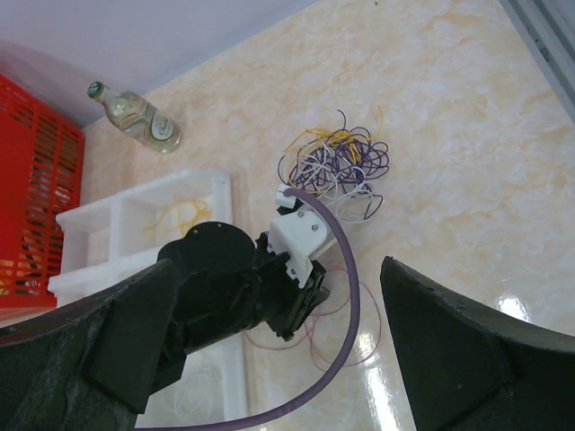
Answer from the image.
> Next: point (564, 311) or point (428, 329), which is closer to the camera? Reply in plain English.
Between point (564, 311) and point (428, 329), the lens is nearest to point (428, 329).
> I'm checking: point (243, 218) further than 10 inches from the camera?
yes
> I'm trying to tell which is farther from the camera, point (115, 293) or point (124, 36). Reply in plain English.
For point (115, 293) versus point (124, 36), the deeper object is point (124, 36).
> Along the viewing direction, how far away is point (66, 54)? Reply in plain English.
Point (66, 54) is at a depth of 25.3 inches.
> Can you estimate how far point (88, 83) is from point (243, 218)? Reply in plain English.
The 3D distance between point (243, 218) and point (88, 83) comes to 18.3 inches.
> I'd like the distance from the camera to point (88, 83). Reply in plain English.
The distance from the camera to point (88, 83) is 28.0 inches.
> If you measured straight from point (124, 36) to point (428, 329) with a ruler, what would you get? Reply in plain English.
The vector from point (124, 36) to point (428, 329) has a length of 28.5 inches.
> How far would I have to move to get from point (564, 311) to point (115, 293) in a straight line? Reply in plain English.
The vector from point (564, 311) to point (115, 293) has a length of 17.0 inches.
